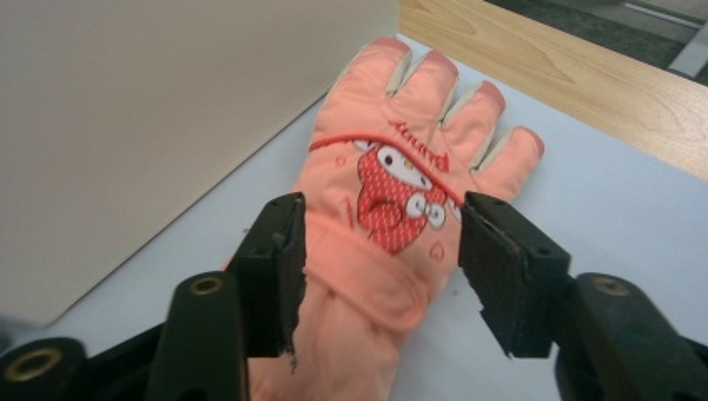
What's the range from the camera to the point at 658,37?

approx. 102.0 cm

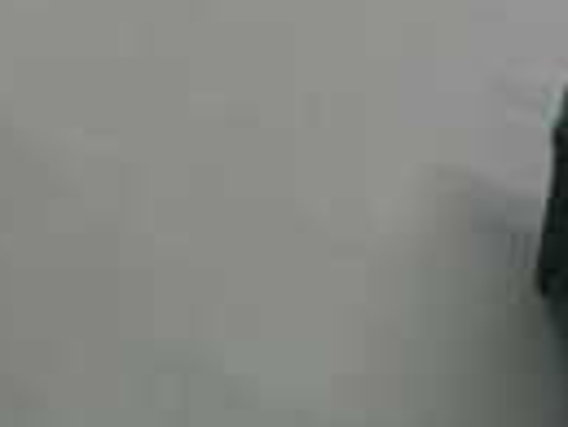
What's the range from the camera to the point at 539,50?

approx. 13.0 cm

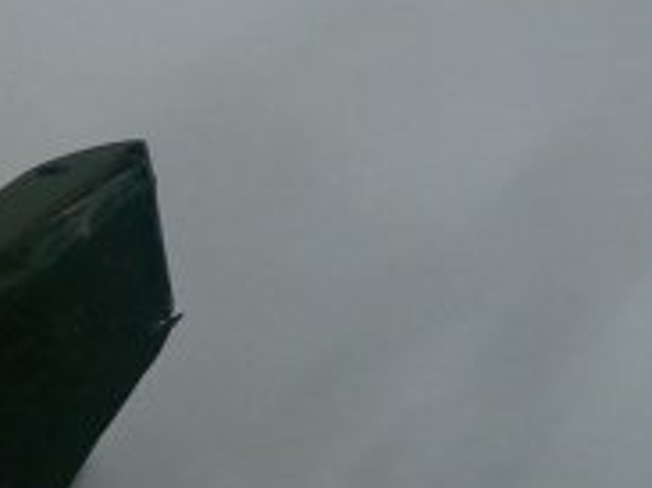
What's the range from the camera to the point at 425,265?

approx. 19.5 cm

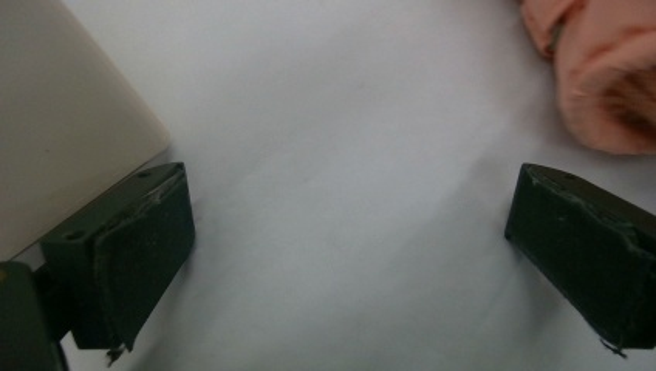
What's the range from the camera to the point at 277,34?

approx. 12.6 cm

